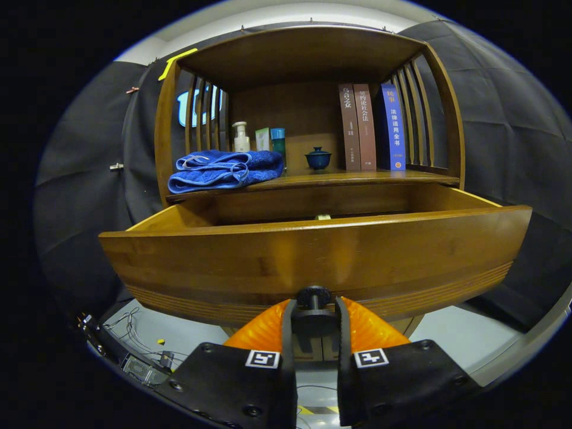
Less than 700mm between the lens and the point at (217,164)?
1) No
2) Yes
2
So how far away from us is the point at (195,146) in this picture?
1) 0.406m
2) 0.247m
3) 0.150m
1
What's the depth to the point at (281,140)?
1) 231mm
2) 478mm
2
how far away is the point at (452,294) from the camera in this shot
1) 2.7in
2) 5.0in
2
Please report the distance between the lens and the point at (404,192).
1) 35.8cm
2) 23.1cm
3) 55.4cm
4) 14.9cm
1
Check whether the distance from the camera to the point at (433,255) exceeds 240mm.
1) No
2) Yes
1
